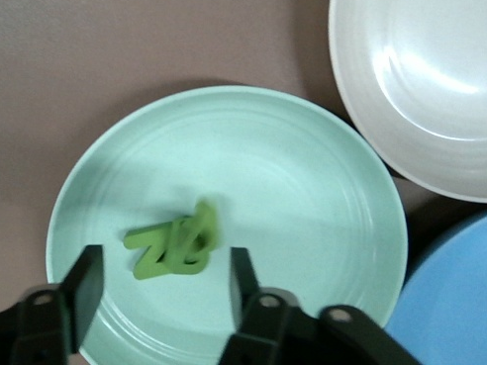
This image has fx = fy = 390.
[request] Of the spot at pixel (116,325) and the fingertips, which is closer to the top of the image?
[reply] the fingertips
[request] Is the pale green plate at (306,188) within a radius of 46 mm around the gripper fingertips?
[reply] no
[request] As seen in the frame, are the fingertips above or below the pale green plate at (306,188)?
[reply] below
